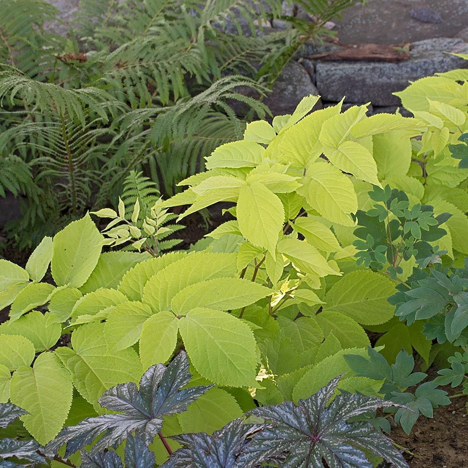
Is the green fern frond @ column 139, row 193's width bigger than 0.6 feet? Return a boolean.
False
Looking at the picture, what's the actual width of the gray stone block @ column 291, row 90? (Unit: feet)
Around 0.6 feet.
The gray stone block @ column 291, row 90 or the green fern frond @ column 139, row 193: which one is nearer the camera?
The green fern frond.
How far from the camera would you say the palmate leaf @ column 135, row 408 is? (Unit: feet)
Around 3.3 feet.
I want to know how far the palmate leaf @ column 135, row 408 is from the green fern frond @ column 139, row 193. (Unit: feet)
Around 2.4 feet.
